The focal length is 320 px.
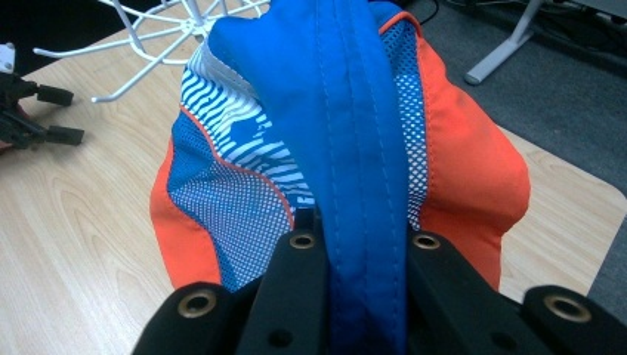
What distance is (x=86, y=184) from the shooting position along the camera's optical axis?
416 millimetres

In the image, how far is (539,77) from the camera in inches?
56.21

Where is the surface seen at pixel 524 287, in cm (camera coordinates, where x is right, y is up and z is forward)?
(21.8, -11.4, 32.9)

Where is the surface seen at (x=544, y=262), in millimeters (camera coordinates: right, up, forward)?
(249, -92, 343)

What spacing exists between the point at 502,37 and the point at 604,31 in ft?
1.578

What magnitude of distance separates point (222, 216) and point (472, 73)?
5.027ft

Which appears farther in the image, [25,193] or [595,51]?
[595,51]

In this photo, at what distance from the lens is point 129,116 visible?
1.589ft

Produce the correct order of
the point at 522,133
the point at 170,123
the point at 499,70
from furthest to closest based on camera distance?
1. the point at 499,70
2. the point at 522,133
3. the point at 170,123

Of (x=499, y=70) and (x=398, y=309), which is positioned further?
(x=499, y=70)

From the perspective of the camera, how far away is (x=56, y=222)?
1.268 feet

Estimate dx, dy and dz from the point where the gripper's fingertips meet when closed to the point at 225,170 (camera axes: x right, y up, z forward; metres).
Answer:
(-0.043, 0.009, 0.015)

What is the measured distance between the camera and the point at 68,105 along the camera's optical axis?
499 mm

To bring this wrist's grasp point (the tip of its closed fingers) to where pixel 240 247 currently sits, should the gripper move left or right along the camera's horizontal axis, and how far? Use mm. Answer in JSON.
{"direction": "left", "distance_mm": 37}

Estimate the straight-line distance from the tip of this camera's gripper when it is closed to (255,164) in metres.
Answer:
0.033

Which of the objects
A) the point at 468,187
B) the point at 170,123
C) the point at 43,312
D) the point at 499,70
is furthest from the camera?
the point at 499,70

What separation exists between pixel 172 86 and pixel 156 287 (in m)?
0.323

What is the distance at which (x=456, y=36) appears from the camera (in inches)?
63.56

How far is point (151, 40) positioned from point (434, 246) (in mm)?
658

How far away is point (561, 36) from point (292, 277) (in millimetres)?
2060

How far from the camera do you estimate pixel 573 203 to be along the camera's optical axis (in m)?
0.380

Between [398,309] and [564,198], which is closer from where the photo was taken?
[398,309]

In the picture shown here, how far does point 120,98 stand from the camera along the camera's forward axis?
19.93 inches

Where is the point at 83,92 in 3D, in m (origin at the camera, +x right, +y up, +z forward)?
(-0.372, 0.137, 0.517)

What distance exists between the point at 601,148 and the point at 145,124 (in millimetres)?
1521

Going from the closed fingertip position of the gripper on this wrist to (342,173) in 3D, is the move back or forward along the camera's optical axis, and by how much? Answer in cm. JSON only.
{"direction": "back", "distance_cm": 3.5}

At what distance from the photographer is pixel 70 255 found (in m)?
0.363
